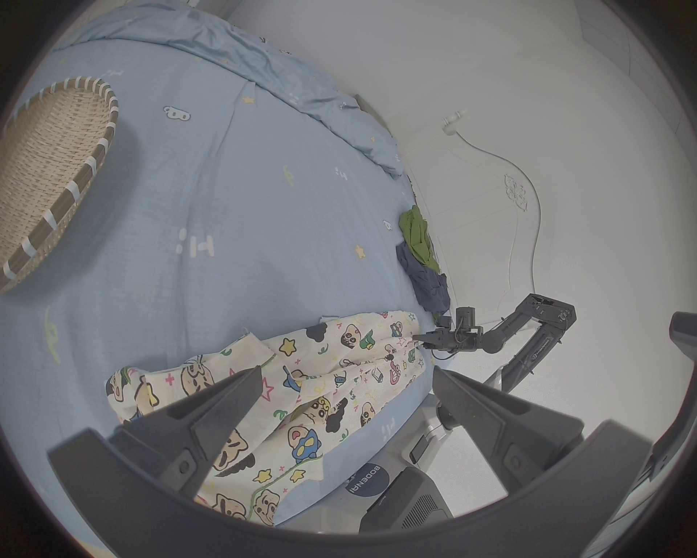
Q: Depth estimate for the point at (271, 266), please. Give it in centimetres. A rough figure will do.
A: ~26 centimetres.
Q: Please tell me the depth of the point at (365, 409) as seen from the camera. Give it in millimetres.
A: ~284 millimetres.
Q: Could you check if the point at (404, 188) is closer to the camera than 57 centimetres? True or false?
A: False.
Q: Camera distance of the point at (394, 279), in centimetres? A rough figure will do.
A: ~52 centimetres.
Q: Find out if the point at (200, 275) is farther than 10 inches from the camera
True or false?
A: False.
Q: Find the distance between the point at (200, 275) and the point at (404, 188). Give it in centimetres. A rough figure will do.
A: ~104 centimetres.
